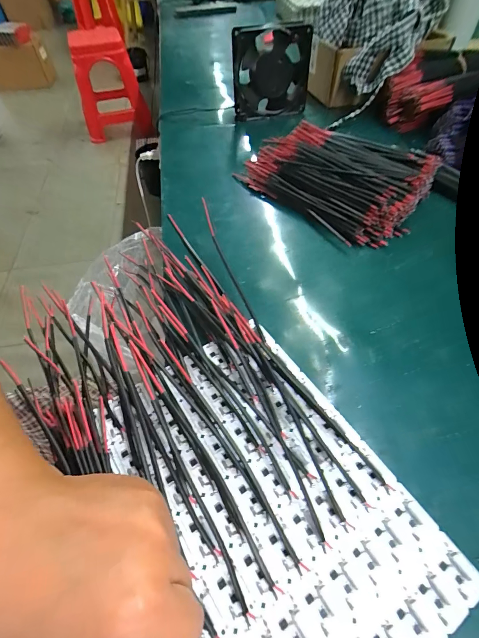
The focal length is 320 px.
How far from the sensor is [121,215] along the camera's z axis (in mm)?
1593

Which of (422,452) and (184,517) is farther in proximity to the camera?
(422,452)

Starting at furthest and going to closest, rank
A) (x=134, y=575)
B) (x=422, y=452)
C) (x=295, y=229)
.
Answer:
(x=295, y=229), (x=422, y=452), (x=134, y=575)

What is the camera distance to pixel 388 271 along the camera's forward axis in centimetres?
35.1

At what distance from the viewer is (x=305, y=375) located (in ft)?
0.92

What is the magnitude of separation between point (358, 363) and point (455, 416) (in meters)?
0.08

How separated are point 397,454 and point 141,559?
19.0cm

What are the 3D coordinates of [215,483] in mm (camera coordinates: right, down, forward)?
(-17, 117, 231)

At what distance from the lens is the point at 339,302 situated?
32.7 cm

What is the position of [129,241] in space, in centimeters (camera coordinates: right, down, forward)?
(-16.8, -11.8, 49.6)

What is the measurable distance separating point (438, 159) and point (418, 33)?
262mm

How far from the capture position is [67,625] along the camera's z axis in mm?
128

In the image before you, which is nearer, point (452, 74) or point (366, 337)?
point (366, 337)

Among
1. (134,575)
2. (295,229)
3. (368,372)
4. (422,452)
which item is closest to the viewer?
(134,575)

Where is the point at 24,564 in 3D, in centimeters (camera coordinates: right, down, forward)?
(-8.9, 10.2, 13.5)

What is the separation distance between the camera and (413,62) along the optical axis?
19.44 inches

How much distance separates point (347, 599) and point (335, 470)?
0.235ft

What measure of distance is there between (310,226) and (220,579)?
35.4cm

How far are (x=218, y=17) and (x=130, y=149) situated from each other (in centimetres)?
94.7

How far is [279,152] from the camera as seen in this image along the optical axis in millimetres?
444

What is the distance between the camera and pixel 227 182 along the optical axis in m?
0.45

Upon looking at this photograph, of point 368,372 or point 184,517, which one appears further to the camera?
point 368,372

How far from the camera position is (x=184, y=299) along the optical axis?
0.32 metres
